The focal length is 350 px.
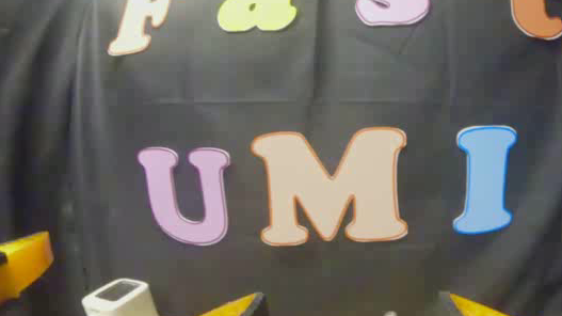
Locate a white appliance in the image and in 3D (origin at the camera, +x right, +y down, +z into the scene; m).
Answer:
(121, 312), at (-0.457, 0.455, 0.763)

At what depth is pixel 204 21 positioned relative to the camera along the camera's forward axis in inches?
33.33

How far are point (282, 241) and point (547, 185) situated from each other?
2.311 feet

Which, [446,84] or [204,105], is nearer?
[446,84]

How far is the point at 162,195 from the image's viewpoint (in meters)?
0.905

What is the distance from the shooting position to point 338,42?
76.7 cm

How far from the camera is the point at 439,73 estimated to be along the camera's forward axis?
0.717m

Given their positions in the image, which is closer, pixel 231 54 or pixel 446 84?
pixel 446 84

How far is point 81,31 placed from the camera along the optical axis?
0.968 metres

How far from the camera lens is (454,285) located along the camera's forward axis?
75.0 cm

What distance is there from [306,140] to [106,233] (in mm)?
728

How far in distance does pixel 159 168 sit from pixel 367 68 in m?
0.614

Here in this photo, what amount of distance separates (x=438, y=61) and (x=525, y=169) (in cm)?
38.0

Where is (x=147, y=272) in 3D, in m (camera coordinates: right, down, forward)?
(-0.428, 0.389, 0.948)

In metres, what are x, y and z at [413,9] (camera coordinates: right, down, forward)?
(0.307, -0.421, 0.722)

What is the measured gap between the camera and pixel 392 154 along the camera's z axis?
2.475 ft

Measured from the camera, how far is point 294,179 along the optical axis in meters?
0.810
